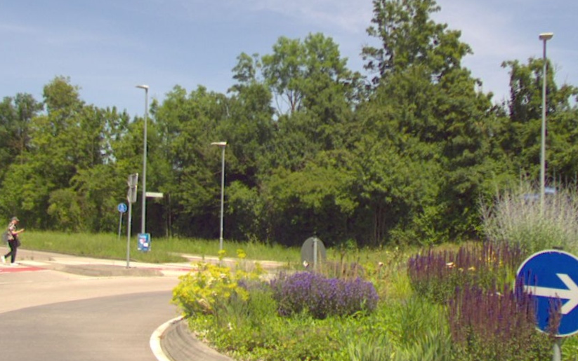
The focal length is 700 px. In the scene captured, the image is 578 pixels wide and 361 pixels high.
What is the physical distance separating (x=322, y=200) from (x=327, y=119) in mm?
6616

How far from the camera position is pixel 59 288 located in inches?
742

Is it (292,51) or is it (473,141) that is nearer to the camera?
(473,141)

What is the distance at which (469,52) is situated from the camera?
4974 cm

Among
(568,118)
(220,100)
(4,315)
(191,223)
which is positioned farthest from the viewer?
(220,100)

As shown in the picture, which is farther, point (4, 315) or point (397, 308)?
point (4, 315)

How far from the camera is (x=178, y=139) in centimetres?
5410

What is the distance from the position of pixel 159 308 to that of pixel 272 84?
46397 mm

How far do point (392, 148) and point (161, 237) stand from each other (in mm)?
21687

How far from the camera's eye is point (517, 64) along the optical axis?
38.2 meters

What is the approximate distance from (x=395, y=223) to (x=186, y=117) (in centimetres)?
2065

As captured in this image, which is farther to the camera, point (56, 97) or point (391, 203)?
point (56, 97)

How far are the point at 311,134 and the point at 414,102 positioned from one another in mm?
6930

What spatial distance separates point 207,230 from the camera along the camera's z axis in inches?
1935

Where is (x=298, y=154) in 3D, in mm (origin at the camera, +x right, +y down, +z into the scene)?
(494, -1556, 43704)

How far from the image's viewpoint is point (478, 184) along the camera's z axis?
35525mm

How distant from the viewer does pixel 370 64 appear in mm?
54752

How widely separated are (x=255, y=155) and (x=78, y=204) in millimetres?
27245

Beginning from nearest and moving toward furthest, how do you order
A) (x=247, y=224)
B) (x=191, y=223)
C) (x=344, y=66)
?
(x=247, y=224)
(x=191, y=223)
(x=344, y=66)

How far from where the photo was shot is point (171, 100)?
5999 cm

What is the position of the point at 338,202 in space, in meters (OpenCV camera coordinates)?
(2.62, 1.11, 37.89)

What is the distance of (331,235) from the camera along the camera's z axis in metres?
39.7

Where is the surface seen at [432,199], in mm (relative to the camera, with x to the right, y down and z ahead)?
(7341, 939, 37036)
